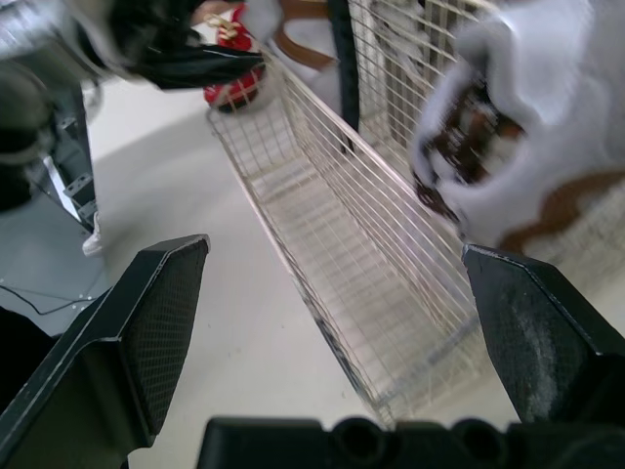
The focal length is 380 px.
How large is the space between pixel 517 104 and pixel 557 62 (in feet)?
0.045

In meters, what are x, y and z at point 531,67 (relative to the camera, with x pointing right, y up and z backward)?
(0.062, 0.046, -0.105)

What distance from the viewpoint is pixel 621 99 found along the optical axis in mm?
108

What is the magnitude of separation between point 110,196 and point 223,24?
10.40 inches

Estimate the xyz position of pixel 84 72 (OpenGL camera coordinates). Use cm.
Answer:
(-17.1, 12.1, -28.7)

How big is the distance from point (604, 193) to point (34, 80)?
364 millimetres

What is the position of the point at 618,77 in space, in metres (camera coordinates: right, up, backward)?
(0.086, 0.043, -0.105)

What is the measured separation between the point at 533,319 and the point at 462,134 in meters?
0.080

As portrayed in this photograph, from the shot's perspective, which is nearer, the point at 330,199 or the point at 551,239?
the point at 551,239

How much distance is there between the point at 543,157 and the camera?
115 mm

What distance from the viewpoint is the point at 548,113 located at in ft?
0.351

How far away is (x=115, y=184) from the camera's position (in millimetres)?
462

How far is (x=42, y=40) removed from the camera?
0.878ft

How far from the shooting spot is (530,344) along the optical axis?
73 millimetres

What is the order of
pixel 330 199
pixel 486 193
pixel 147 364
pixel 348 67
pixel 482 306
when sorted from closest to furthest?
1. pixel 147 364
2. pixel 482 306
3. pixel 486 193
4. pixel 348 67
5. pixel 330 199

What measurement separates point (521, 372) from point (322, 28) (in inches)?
9.04

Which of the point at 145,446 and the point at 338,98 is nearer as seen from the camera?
the point at 145,446

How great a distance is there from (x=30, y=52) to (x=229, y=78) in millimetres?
145

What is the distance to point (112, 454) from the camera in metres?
0.063

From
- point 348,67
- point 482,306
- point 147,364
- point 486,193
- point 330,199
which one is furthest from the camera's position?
point 330,199

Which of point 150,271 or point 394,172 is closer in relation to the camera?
point 150,271

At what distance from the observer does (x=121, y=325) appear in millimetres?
61

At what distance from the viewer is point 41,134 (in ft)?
1.051
